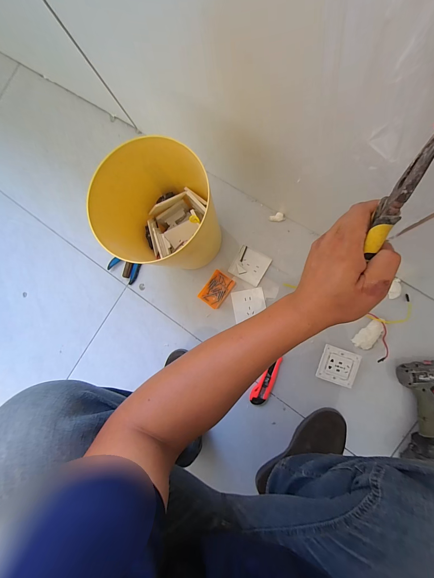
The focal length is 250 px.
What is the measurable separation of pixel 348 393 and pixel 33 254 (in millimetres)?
1026

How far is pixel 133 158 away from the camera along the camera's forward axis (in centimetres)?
48.7

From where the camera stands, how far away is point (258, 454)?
2.110 ft

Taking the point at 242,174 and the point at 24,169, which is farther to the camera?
the point at 24,169

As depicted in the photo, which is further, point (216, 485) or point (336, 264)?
point (216, 485)

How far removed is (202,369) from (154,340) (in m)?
0.485

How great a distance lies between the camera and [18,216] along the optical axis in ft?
2.773

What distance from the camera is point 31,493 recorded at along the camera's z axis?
230 millimetres

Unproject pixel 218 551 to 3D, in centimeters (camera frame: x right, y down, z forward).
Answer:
(0.1, 25.5, 24.4)

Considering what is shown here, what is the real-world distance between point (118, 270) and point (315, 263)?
632mm

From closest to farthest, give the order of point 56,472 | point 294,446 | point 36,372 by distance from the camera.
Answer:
point 56,472
point 294,446
point 36,372

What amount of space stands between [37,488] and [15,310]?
78.7 cm

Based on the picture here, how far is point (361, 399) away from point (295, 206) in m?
0.516

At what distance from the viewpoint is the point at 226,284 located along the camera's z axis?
68.9 centimetres

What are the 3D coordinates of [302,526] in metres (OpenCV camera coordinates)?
(0.112, 0.312, 0.329)

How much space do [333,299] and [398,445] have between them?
22.60 inches

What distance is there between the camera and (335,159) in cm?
60.1

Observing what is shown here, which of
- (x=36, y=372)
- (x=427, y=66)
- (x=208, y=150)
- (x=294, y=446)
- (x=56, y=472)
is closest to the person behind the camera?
(x=427, y=66)

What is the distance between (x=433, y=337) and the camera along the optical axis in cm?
59.4

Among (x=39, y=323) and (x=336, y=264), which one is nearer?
(x=336, y=264)

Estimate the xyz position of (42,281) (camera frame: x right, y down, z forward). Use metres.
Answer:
(-0.567, -0.025, 0.818)

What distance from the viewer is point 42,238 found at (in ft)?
2.657

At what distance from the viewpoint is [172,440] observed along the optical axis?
0.263m
